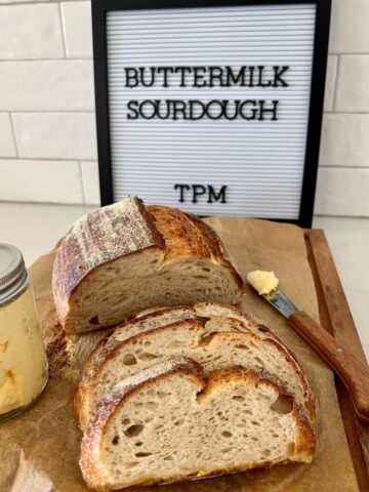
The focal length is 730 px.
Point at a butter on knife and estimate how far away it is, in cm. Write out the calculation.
Pixel: (262, 281)
Edge pixels: (247, 275), (277, 286)
Span in pixels = √((277 - 247)² + (286 - 275)²) = 32 px
Real span ≈ 2.4 cm
Depth = focal length · real span / span in pixels = 730 · 2.4 / 32 = 54.8 cm
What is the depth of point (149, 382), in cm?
40.3
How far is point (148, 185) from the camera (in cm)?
67.1
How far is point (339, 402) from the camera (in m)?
0.457
